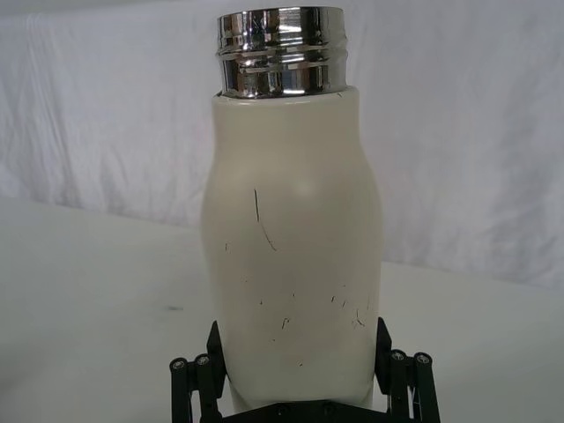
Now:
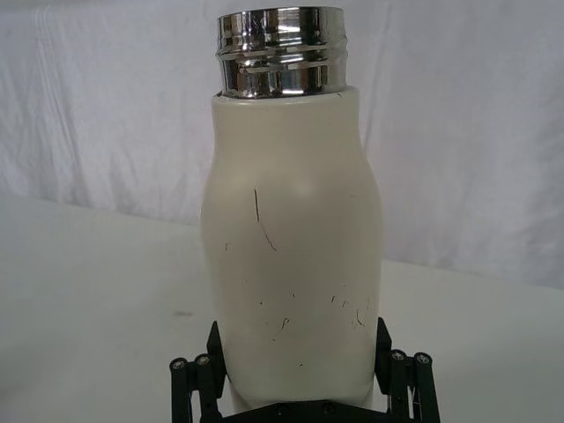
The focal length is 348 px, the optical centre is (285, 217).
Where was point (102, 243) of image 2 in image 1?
[95, 244]
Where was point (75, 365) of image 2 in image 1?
[74, 357]
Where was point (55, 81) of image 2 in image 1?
[46, 85]
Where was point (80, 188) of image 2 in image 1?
[71, 189]
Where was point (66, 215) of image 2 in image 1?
[58, 216]
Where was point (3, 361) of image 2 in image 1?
[5, 355]
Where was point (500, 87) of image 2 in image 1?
[467, 99]
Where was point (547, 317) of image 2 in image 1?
[507, 309]
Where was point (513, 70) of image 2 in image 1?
[478, 84]
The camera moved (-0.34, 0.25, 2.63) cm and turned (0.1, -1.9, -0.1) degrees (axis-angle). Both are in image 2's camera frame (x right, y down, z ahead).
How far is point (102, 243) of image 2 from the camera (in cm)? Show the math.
Same point in image 1: (95, 244)
Lens distortion: small
With the camera's turn undone = (95, 244) rotated by (-0.1, 1.9, 0.1) degrees = (110, 244)
Shift in x = 110 − 102 = 8 px, too small to triangulate
Depth ≈ 47.3 cm
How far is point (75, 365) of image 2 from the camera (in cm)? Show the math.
Same point in image 1: (74, 357)
Lens distortion: small
With the camera's turn undone = (74, 357) rotated by (-0.1, 1.9, 0.1) degrees = (89, 355)
Shift in x = 89 − 75 = 14 px
Pixels from centre = 89 − 285 = -196 px
Depth = (focal length × move right − pixels from centre × move ahead) ÷ shift = (348 × (-0.34) − (-196) × 2.63) ÷ 14 = (-118.32 − (-515.48)) ÷ 14 = 397.16 ÷ 14 = 28.4 cm
